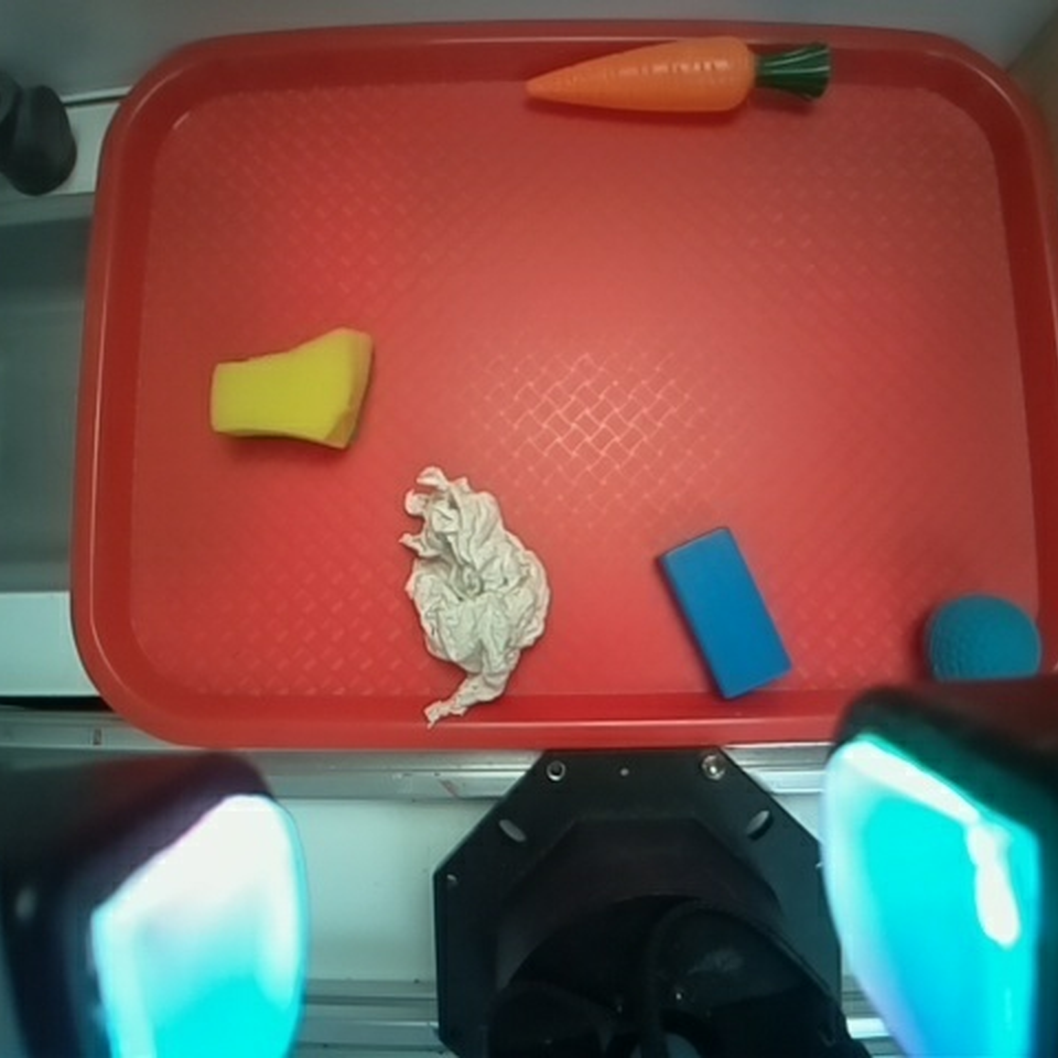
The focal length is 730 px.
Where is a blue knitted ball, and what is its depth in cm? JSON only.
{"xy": [977, 640], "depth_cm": 26.7}
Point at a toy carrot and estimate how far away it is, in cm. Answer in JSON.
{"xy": [664, 80], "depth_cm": 28.4}
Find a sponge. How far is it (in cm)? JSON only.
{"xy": [292, 393], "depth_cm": 26.7}
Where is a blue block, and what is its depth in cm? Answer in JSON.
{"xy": [721, 611], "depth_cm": 27.6}
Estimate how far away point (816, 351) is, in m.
0.292
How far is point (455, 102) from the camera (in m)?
0.303
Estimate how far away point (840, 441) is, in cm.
28.9
